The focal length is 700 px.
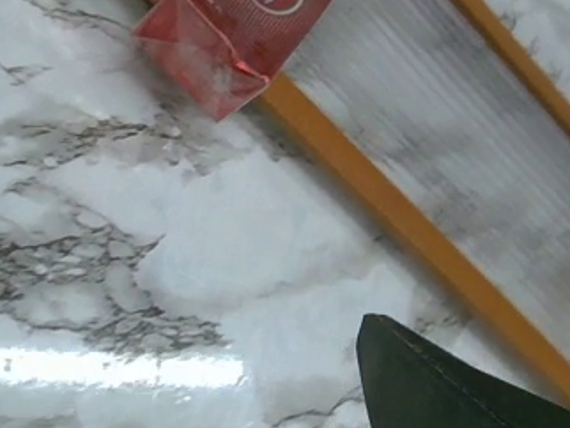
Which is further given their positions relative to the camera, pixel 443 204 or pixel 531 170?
pixel 531 170

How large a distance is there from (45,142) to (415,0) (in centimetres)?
27.1

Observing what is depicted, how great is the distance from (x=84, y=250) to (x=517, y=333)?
25.4 centimetres

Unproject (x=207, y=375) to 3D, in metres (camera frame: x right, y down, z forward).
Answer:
(-0.035, 0.074, 0.312)

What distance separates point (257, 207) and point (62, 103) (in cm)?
10.9

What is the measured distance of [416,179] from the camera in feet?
1.40

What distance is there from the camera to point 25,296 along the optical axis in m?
0.27

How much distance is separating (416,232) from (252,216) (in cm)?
9.2

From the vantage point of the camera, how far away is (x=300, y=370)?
1.129 feet

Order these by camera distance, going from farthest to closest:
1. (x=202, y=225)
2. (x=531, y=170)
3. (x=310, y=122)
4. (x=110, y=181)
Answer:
(x=531, y=170) → (x=310, y=122) → (x=202, y=225) → (x=110, y=181)

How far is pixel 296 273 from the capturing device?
0.36 metres

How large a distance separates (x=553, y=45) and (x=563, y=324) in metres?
0.21

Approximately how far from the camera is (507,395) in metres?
0.10

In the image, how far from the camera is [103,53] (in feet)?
1.04

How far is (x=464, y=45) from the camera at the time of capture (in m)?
0.48

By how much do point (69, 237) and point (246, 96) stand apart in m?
0.10

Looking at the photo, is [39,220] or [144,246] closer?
[39,220]

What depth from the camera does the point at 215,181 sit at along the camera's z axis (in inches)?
13.34

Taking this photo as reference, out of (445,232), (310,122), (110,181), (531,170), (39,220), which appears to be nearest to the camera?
(39,220)

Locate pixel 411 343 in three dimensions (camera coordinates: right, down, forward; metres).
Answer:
(0.022, 0.023, 0.125)

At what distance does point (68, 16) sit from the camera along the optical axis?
1.019 ft

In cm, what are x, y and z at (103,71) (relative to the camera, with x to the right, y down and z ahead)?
(-8.4, -6.6, 31.5)

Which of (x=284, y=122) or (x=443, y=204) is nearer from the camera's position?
(x=284, y=122)
